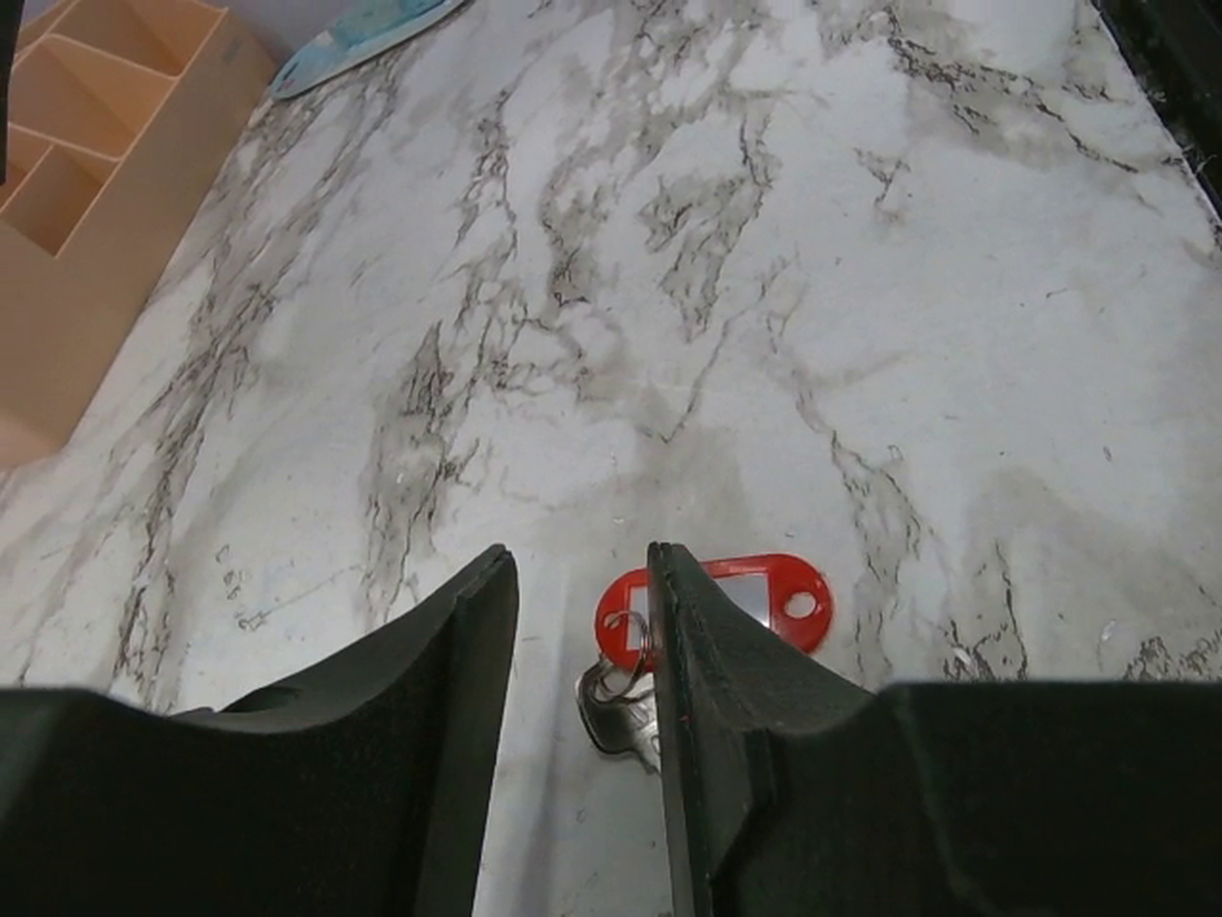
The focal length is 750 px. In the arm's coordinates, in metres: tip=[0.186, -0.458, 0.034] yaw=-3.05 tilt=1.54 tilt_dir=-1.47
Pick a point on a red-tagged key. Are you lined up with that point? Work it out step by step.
Red-tagged key: pixel (778, 591)
Going straight down, the gripper lands at: (603, 583)
Gap right in the picture ≈ 0.035 m
Gap up in the picture ≈ -0.008 m
Picture right, in the arm's axes = (cos(yaw), sin(yaw)) = (cos(-3.05), sin(-3.05)) = (-0.996, -0.091)
Picture up, in the arm's axes = (-sin(yaw), cos(yaw)) = (0.091, -0.996)
Move = gap right × picture right + gap up × picture up = 0.035 × (-0.996, -0.091) + (-0.008) × (0.091, -0.996) = (-0.036, 0.005) m
Goal = tip + move = (0.186, -0.458) + (-0.036, 0.005) = (0.150, -0.453) m
Distance to move = √((-0.036)² + 0.005²) = 0.036 m
Lined up (within 0.02 m)? 0.036 ≥ 0.02, so no
